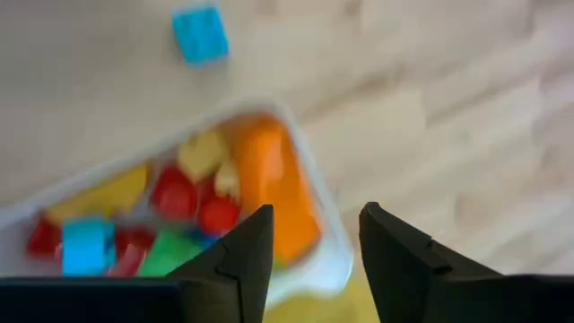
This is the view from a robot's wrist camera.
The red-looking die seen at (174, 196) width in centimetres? 3.5
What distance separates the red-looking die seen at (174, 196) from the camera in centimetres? 19.5
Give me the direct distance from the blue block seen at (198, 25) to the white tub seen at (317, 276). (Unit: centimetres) 19.5
